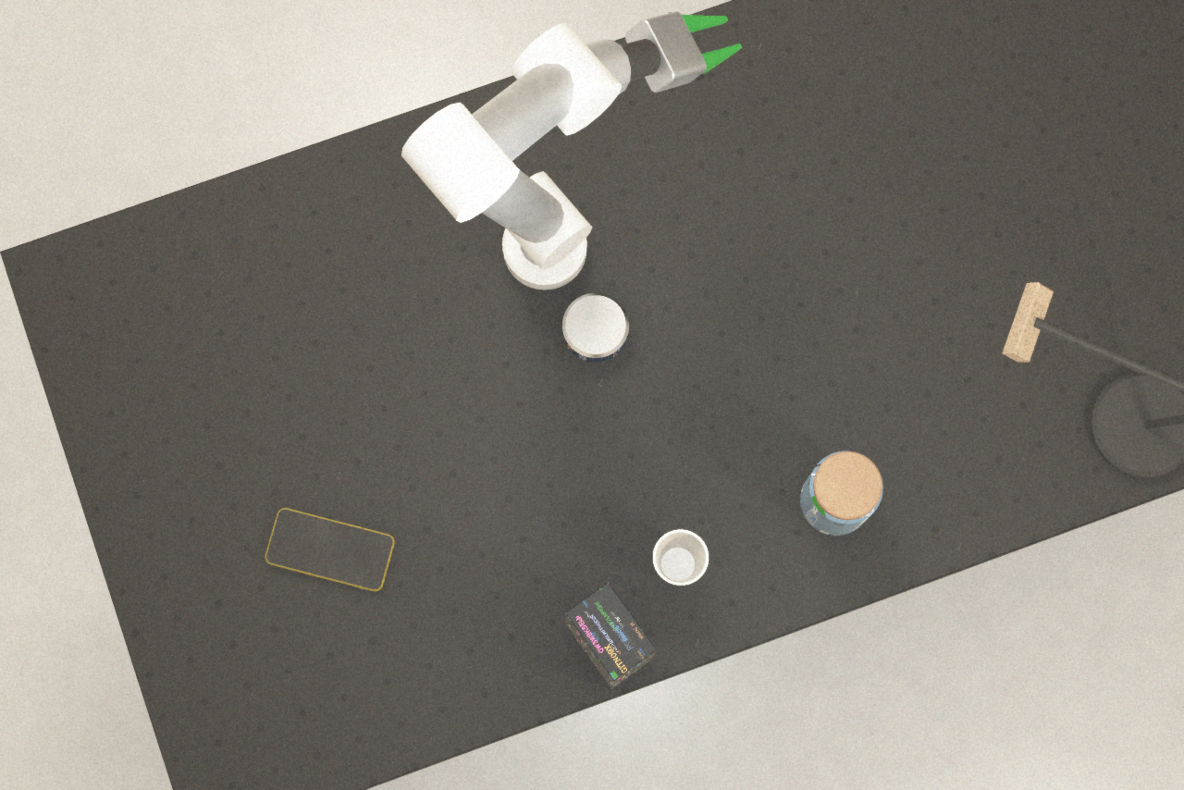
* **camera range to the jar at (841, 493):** 2.57 metres
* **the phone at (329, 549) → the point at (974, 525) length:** 0.81 metres
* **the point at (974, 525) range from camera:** 2.70 metres
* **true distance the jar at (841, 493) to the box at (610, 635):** 0.33 metres
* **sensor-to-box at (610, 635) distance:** 2.50 metres
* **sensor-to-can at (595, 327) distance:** 2.71 metres
